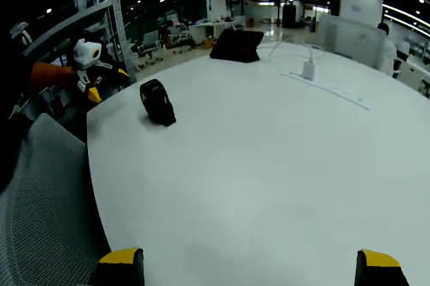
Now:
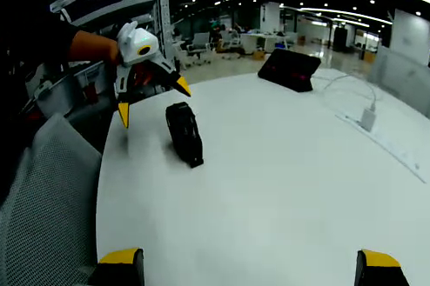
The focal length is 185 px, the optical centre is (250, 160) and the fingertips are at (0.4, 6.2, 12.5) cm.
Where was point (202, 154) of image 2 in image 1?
[174, 115]
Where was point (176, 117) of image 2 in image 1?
[149, 90]
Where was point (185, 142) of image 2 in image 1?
[158, 109]
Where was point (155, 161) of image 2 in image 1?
[135, 131]
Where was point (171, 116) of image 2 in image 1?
[144, 91]
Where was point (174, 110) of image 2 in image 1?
[147, 86]
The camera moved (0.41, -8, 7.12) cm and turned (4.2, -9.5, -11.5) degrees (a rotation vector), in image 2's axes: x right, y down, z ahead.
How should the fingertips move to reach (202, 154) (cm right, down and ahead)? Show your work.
Same point in image 1: (174, 115)
Lens distortion: too large to triangulate
Depth by eye ≈ 30.6 cm
Right of the camera ≈ -8.1 cm
Down from the camera ≈ -1.1 cm
From the fingertips = (right, down, depth) - fingertips = (-8.1, -1.1, 30.6) - (0.4, 6.2, 12.5) = (-8.5, -7.3, 18.1) cm
Between the fingers? no
